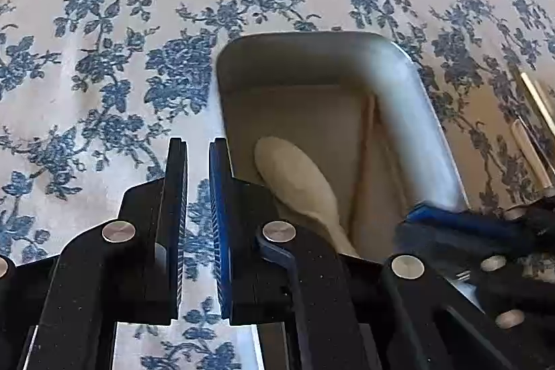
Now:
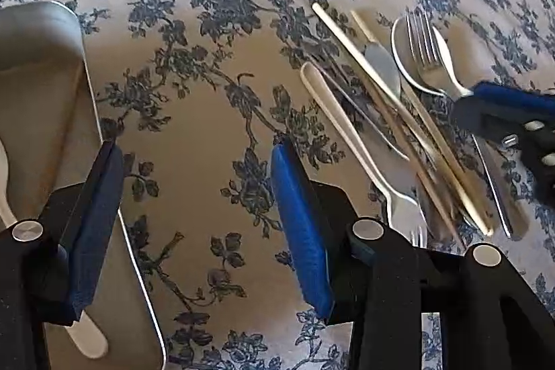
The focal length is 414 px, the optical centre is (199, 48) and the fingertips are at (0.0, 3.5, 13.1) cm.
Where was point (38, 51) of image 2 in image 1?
[336, 75]
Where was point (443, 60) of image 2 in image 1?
out of view
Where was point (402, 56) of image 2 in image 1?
out of view
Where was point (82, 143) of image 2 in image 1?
[375, 172]
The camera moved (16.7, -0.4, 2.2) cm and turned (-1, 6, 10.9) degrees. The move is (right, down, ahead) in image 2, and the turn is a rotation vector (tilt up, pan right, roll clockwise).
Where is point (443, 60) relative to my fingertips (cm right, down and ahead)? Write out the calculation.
Match in image 1: out of view, so can't triangulate
Estimated depth ≈ 26.6 cm
Right of the camera ≈ 17.9 cm
Down from the camera ≈ 0.8 cm
From the fingertips = (right, down, depth) - fingertips = (17.9, 0.8, 26.6) - (0.0, 3.5, 13.1) = (17.9, -2.7, 13.5) cm
Between the fingers? no
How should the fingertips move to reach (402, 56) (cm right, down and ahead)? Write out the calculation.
Match in image 1: out of view, so can't triangulate
Estimated depth ≈ 25.7 cm
Right of the camera ≈ 13.8 cm
Down from the camera ≈ 0.5 cm
From the fingertips = (right, down, depth) - fingertips = (13.8, 0.5, 25.7) - (0.0, 3.5, 13.1) = (13.8, -3.0, 12.6) cm
Between the fingers? no
